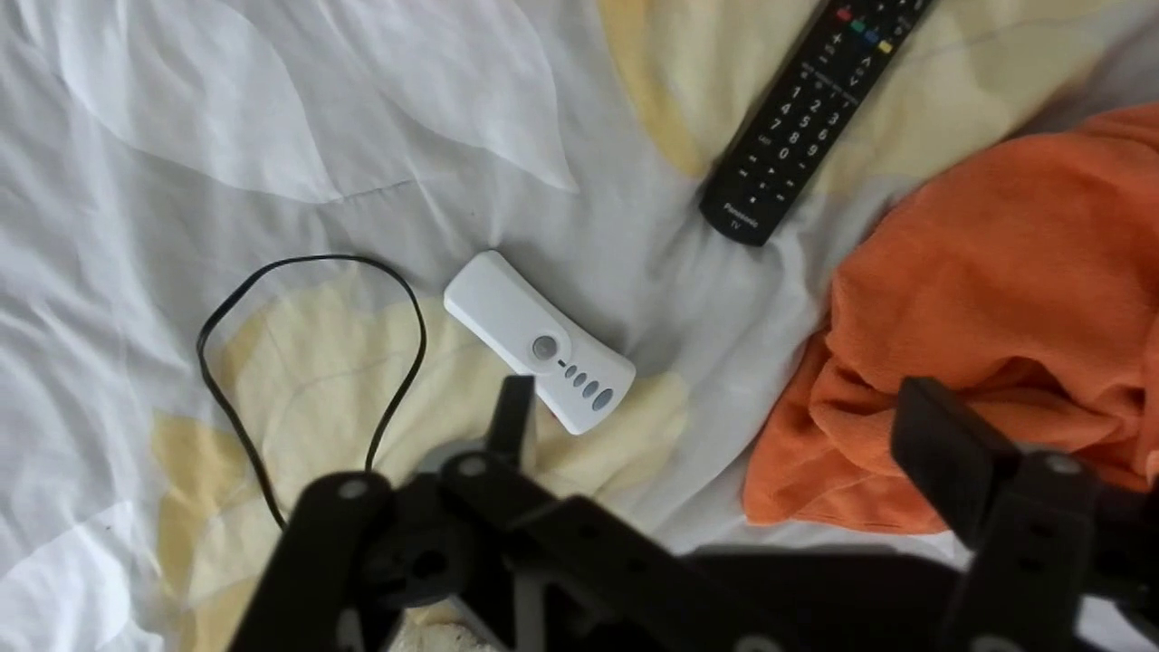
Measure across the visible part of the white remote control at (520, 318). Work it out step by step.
Physical size ≈ 12.9 cm
Edges: (467, 265), (612, 410)
Size in pixels = √((612 − 467)² + (410 − 265)²) = 205 px
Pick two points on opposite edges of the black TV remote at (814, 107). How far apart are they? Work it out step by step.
Physical size ≈ 4.9 cm
Edges: (776, 81), (843, 127)
Size in pixels = √((843 − 776)² + (127 − 81)²) = 81 px
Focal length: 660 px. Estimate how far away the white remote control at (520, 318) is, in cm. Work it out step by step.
Depth = focal length × physical size / size in pixels = 660 × 12.9 / 205 = 41.5 cm
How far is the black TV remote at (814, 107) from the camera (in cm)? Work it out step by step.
Depth = focal length × physical size / size in pixels = 660 × 4.9 / 81 = 39.9 cm
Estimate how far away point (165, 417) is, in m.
0.427
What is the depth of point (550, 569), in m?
0.088
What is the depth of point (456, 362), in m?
0.431
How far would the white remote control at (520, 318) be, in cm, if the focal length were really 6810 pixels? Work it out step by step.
Depth = focal length × physical size / size in pixels = 6810 × 12.9 / 205 = 428.5 cm
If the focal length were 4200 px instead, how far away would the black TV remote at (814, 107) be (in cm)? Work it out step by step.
Depth = focal length × physical size / size in pixels = 4200 × 4.9 / 81 = 254.1 cm
